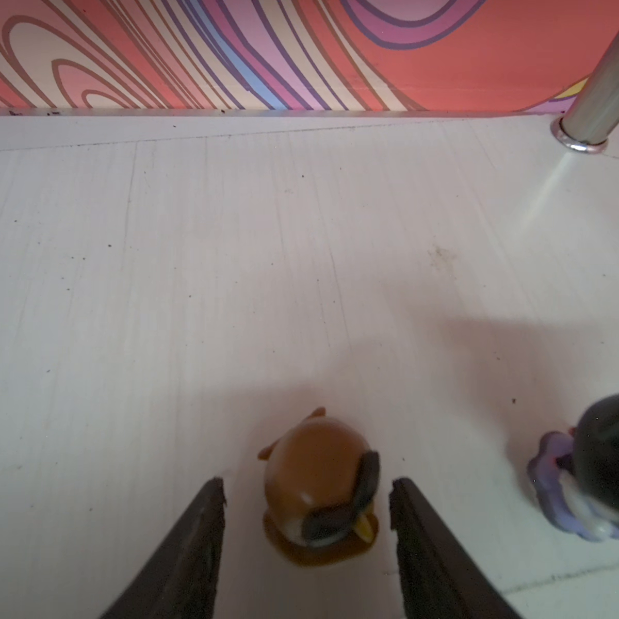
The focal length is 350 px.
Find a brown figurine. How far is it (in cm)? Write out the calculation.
Pixel: (314, 461)
Edge pixels: (265, 491), (378, 481)
Span in the image = √((378 - 265)² + (491 - 481)²) = 113 px
Real span ≈ 2.6 cm
Distance = focal length × real span / span in the image = 350 × 2.6 / 113 = 8.1 cm
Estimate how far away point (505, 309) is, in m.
0.145
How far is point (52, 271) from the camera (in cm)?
14.2
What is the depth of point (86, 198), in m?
0.162
